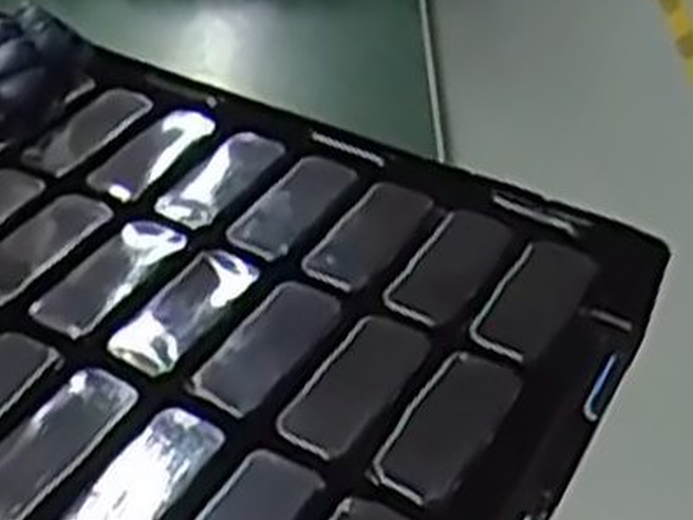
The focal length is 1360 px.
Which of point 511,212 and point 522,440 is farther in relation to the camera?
point 511,212

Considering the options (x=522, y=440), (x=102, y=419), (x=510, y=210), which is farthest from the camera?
(x=510, y=210)

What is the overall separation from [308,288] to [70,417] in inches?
3.89

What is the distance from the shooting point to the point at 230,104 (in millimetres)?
558

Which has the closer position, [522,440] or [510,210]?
[522,440]

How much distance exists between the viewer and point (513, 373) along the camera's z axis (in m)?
0.435

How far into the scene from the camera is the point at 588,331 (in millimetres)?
502

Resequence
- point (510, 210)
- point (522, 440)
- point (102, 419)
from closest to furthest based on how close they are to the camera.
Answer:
point (102, 419), point (522, 440), point (510, 210)

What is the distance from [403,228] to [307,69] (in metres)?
0.293

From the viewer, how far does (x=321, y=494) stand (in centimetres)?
38.4

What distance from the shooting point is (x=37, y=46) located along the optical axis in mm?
528

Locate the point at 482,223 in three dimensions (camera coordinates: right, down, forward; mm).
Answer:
(49, -14, 507)

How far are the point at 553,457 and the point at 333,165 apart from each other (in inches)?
5.33

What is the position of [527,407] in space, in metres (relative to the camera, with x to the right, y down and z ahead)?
(0.058, 0.047, 0.453)

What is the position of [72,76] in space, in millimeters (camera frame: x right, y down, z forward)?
(-111, -75, 545)

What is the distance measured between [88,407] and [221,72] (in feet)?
1.267

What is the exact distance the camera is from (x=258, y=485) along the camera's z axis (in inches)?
15.27

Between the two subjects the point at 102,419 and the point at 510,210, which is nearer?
the point at 102,419

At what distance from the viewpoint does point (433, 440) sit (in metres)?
0.405

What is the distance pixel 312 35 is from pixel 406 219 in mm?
293

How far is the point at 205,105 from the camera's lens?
560mm

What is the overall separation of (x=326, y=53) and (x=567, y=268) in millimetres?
315

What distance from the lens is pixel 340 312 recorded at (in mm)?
452
